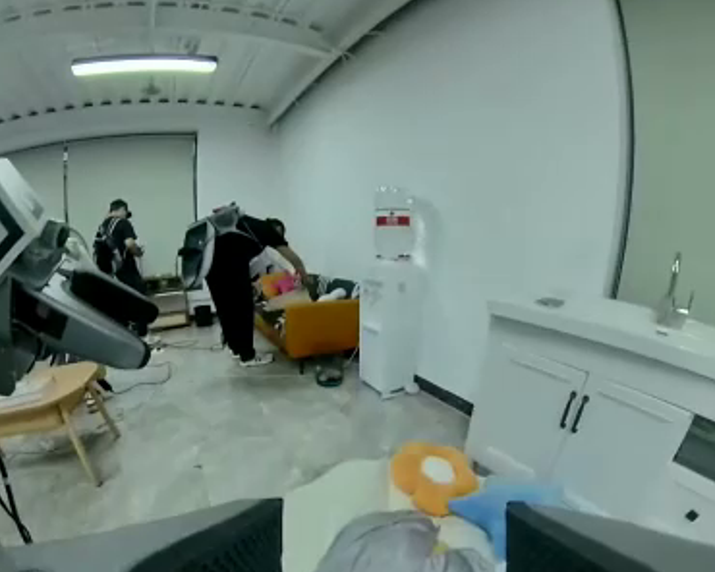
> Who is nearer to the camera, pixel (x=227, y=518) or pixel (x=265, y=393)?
Pixel (x=227, y=518).
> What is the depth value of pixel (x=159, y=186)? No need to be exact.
Around 3.3 meters.
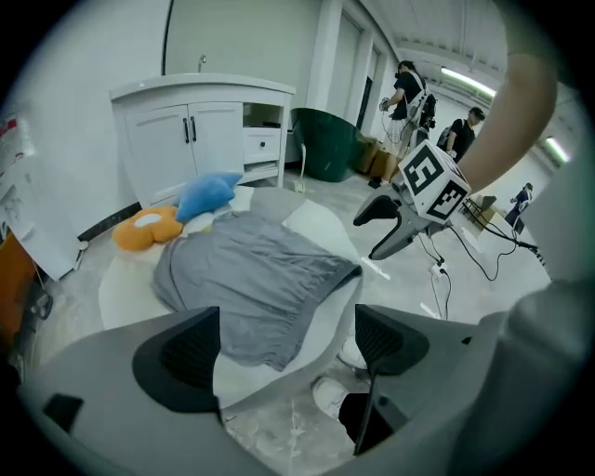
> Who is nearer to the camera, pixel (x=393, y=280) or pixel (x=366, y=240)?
Pixel (x=393, y=280).
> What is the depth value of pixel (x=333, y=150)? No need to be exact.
Around 1.2 meters.
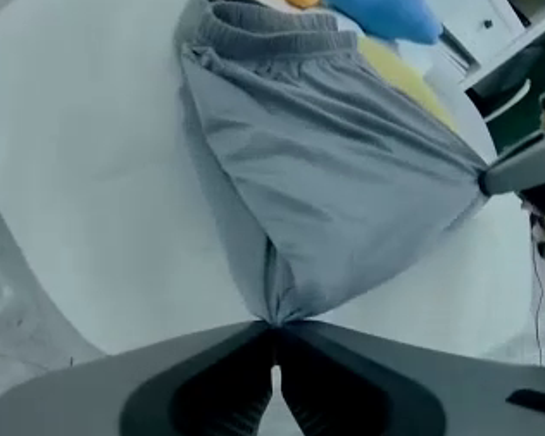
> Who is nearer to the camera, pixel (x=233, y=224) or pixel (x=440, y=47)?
Pixel (x=233, y=224).
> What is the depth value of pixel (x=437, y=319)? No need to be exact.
Around 0.2 meters.
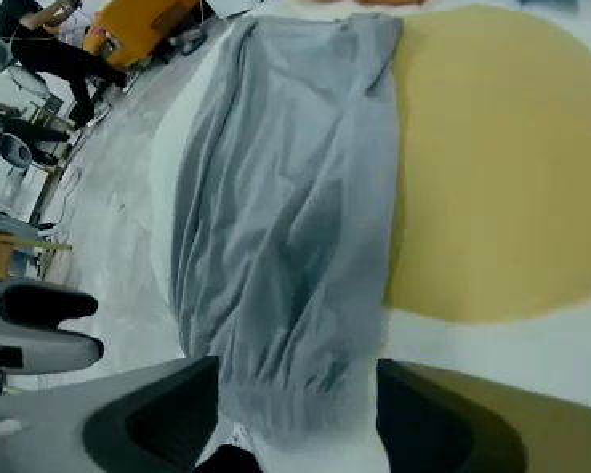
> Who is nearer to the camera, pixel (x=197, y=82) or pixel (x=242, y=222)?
Pixel (x=242, y=222).
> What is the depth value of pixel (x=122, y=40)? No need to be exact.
Around 1.0 meters.
